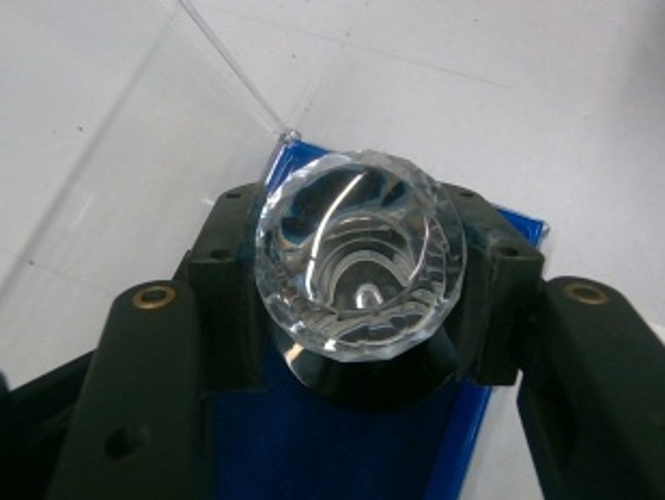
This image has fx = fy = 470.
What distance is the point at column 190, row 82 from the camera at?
Approx. 17.9 cm.
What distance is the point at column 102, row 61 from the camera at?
Approx. 18.5 cm.
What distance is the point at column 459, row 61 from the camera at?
Approx. 17.5 cm.
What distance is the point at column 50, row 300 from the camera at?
Approx. 15.5 cm.
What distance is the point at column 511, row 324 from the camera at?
Approx. 8.3 cm.
